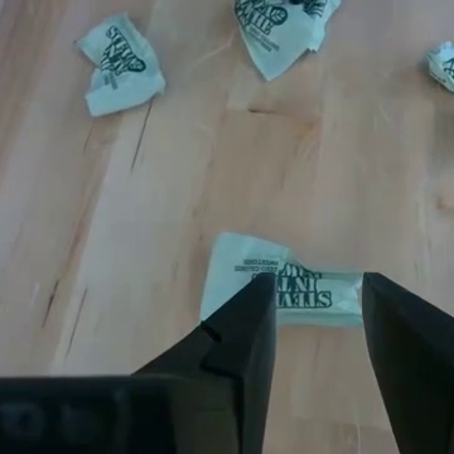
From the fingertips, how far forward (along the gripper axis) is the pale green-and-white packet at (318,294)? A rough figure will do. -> The pale green-and-white packet at (318,294) is 4 centimetres ahead.
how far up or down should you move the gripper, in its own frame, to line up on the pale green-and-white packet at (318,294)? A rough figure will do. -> The up/down move of the end effector in its own frame that lines it up with the pale green-and-white packet at (318,294) is 2 centimetres down.
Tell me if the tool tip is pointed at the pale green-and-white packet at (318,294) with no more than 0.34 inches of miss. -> no
